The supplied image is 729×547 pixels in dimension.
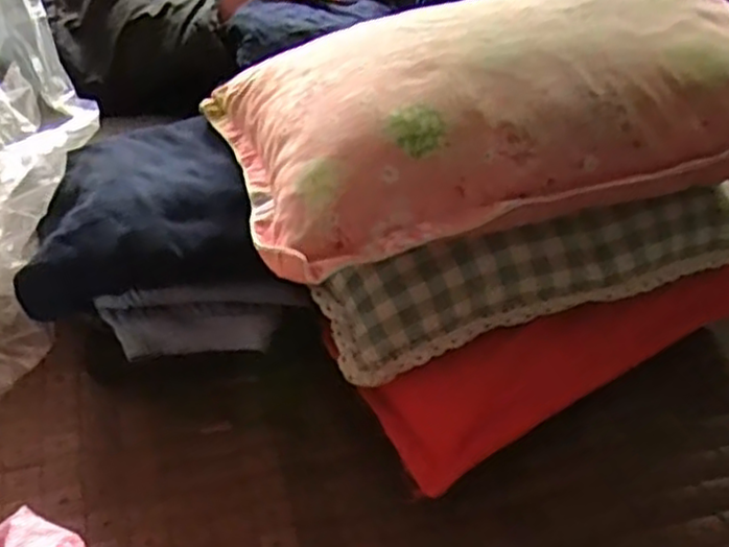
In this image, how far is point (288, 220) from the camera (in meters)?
0.62

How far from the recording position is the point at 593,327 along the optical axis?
0.79 m

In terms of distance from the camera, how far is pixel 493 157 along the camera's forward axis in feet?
2.11

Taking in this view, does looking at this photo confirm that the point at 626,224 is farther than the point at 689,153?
Yes

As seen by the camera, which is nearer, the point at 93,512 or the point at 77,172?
the point at 93,512

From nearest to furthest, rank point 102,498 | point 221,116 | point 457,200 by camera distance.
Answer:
1. point 457,200
2. point 102,498
3. point 221,116

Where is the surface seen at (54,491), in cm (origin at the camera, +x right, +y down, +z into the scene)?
(-29.5, 20.8, 71.6)

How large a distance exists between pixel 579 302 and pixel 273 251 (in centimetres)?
33.5

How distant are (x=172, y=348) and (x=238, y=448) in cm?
11.7

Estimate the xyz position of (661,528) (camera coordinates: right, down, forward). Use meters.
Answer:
(0.282, 0.242, 0.707)

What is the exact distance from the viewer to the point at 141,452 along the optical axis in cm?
74.6

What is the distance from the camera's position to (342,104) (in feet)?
2.15

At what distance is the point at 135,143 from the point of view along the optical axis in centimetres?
82.1

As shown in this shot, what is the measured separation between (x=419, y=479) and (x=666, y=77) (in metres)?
0.44

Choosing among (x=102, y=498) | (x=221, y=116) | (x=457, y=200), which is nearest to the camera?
(x=457, y=200)

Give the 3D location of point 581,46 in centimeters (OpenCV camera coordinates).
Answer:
(20.1, -20.9, 72.1)

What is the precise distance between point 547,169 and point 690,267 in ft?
0.87

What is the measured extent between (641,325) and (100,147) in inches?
23.70

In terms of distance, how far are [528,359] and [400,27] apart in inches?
13.84

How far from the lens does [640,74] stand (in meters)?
0.71

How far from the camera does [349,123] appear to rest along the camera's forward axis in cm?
63.8

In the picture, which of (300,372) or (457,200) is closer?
(457,200)

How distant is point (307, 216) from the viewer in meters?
0.61
